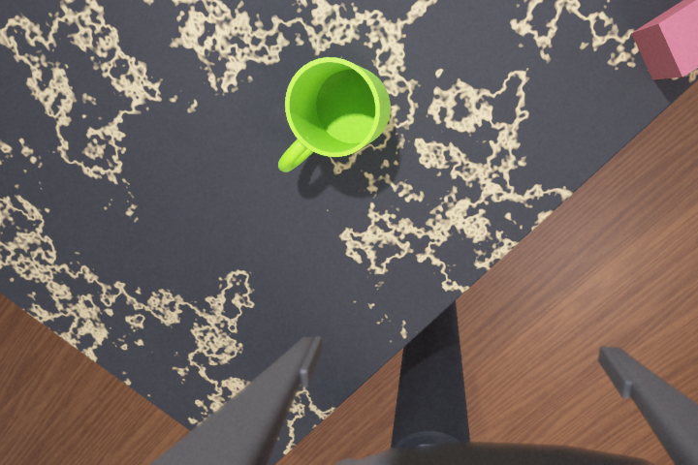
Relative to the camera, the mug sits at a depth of 37 centimetres.
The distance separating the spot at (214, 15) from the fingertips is 37 centimetres.
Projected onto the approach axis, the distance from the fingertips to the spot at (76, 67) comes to 29 centimetres.
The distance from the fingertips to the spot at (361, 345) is 35 centimetres.
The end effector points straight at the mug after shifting 9 centimetres left and 5 centimetres up.
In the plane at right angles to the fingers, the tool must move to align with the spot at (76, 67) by 31 centimetres left and 9 centimetres up.
